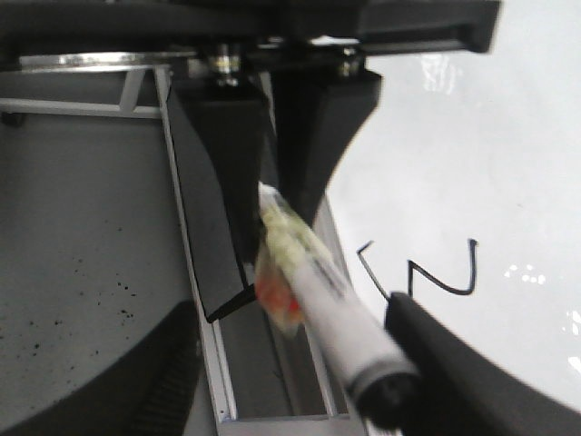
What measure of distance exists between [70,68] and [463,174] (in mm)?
252

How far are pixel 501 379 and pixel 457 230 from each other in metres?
0.232

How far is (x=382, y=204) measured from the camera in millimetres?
321

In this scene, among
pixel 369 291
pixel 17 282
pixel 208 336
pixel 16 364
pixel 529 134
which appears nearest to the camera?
pixel 529 134

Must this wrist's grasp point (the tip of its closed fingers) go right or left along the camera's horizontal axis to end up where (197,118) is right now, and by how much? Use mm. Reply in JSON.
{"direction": "left", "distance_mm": 27}

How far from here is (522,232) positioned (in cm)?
27.6

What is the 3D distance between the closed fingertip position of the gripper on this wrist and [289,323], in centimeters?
2.8

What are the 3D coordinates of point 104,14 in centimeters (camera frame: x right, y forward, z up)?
(-4.4, 10.4, 4.5)

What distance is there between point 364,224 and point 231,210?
19.1 cm

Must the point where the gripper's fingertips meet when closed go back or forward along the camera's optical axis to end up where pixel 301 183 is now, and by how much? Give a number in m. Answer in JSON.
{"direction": "forward", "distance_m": 0.038}

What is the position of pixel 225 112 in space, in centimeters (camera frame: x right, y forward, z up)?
(-1.9, 12.2, 2.6)

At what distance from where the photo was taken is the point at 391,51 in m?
0.135

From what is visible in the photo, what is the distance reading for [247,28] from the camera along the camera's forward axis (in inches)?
4.58

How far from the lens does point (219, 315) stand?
612 mm

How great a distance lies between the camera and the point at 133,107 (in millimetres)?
1138

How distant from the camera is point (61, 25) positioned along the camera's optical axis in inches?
4.06

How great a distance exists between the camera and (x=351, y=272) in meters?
0.325

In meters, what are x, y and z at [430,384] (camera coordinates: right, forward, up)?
(0.026, 0.085, -0.033)

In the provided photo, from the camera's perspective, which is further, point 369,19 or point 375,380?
point 369,19

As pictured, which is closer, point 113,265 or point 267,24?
point 267,24

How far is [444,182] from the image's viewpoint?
0.997ft

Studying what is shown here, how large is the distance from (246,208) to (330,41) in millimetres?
59

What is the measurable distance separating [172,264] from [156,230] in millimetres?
97

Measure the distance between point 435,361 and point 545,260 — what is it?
22.2 centimetres

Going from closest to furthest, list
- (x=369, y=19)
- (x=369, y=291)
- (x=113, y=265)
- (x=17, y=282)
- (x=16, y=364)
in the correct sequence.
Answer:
(x=369, y=19), (x=369, y=291), (x=16, y=364), (x=17, y=282), (x=113, y=265)

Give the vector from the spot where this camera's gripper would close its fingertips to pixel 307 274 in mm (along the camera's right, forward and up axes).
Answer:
(3, 2, 14)
